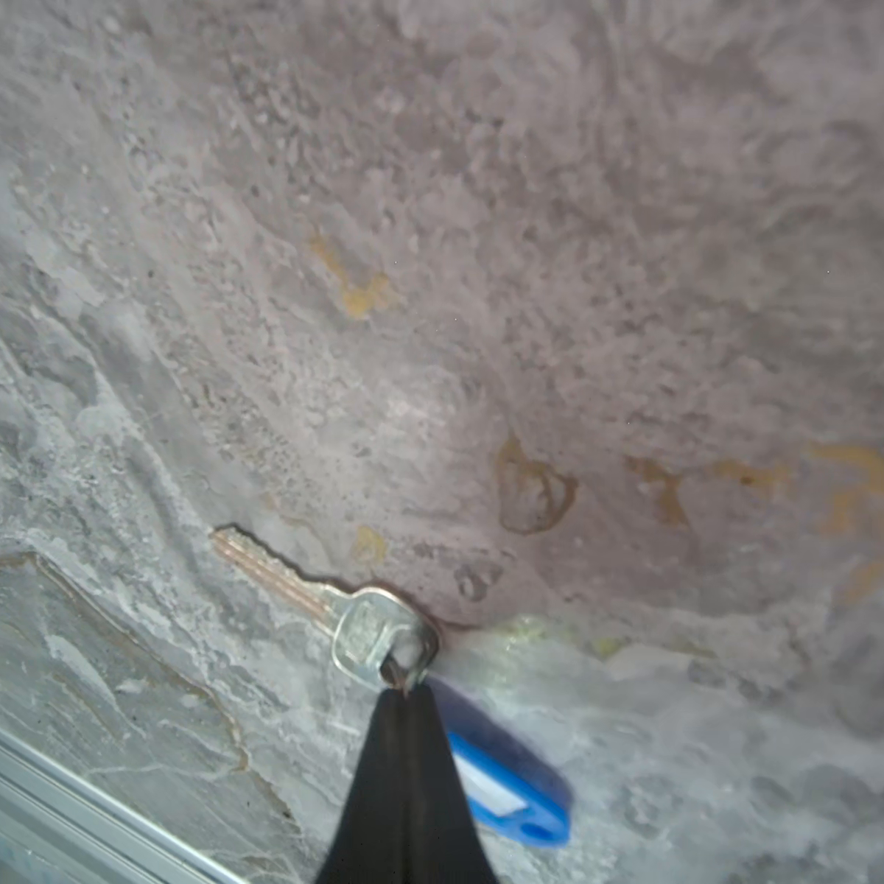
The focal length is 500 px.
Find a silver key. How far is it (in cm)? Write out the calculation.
Position in the image: (356, 628)
Edge pixels: (212, 544), (428, 668)
Apparent size = sqrt((428 - 212)^2 + (668 - 544)^2) = 249 px
Real size ≈ 5.4 cm
Depth = focal length * real size / apparent size = 500 * 5.4 / 249 = 10.8 cm
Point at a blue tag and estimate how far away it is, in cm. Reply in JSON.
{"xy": [504, 781], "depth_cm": 10.6}
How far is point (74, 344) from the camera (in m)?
0.10
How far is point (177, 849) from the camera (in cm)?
18.9
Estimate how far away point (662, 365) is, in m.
0.07
